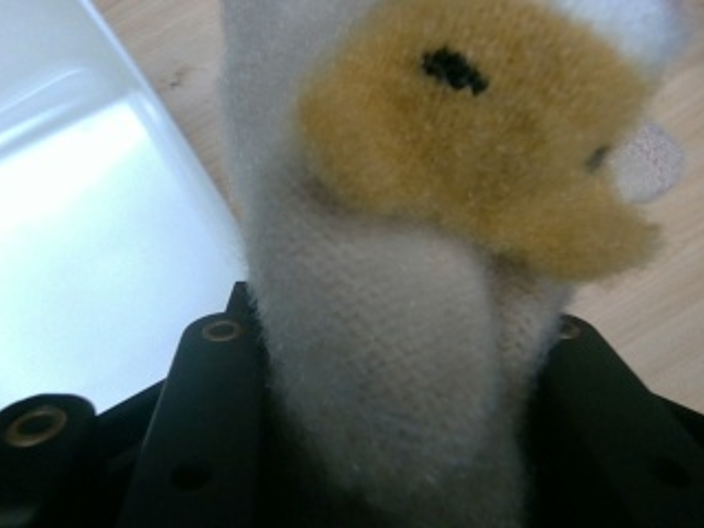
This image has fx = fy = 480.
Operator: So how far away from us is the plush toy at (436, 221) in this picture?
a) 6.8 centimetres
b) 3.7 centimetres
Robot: a)
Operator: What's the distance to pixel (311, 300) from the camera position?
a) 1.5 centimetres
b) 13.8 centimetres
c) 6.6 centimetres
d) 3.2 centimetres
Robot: c)
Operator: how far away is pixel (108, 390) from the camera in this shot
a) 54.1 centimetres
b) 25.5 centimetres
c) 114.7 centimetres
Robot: b)
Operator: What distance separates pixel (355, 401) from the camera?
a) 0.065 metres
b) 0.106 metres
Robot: a)
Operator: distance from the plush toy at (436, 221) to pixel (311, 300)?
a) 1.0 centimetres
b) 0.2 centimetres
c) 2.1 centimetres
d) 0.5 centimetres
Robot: c)
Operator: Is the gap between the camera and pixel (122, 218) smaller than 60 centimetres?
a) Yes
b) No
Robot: a)
